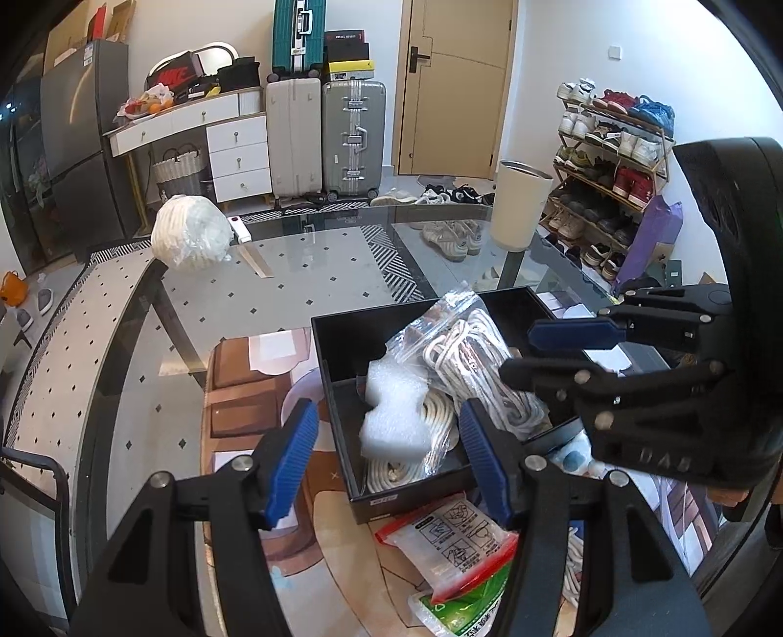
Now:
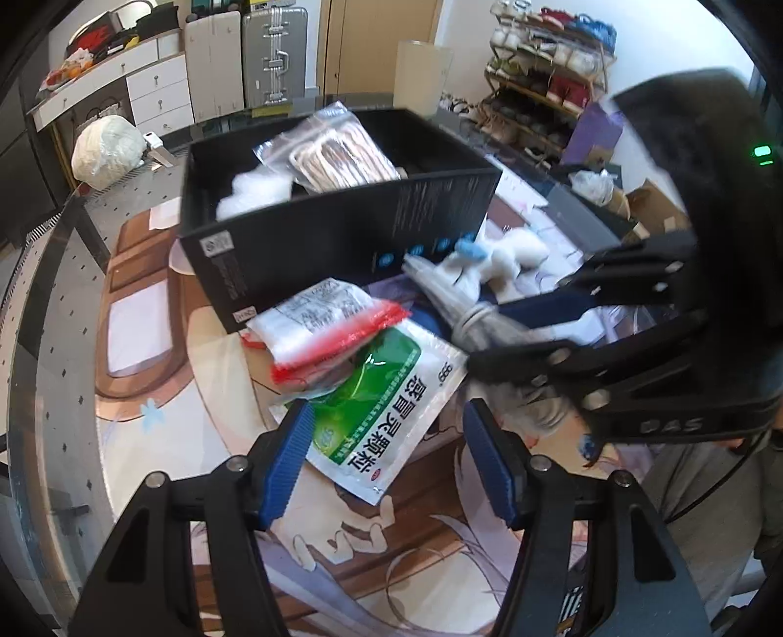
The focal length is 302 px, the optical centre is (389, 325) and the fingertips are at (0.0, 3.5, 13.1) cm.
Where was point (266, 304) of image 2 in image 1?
[402, 510]
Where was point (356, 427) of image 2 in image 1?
[478, 613]
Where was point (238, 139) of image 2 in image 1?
[367, 318]
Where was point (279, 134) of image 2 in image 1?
[412, 324]
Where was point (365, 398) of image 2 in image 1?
[488, 597]
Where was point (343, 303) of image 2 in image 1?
[487, 546]
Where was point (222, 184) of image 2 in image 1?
[350, 364]
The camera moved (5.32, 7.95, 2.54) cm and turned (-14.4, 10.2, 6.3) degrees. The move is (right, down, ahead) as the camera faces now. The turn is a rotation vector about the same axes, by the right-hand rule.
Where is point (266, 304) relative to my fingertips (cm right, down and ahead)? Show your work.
Match in image 1: (402, 510)
Lens distortion: too large to triangulate
Depth by eye ~ 15.0 cm
Right of the camera ~ -6.5 cm
Down from the camera ~ -1.2 cm
From the fingertips = (right, down, depth) - fingertips = (-6.5, -1.2, 15.0) - (0.0, 3.5, 13.1) = (-6.5, -4.7, 1.9) cm
Is that point where the fingertips would close? no
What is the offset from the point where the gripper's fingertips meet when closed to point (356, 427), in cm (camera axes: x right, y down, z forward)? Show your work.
Match in image 1: (478, 613)
Lens distortion: too large to triangulate
Depth by eye ~ 12.1 cm
Right of the camera ~ -1.4 cm
Down from the camera ~ 4.3 cm
From the fingertips = (right, down, depth) - fingertips = (-1.4, 4.3, 12.1) - (0.0, 3.5, 13.1) = (-1.4, 0.8, -1.0) cm
Is that point where the fingertips would close? yes
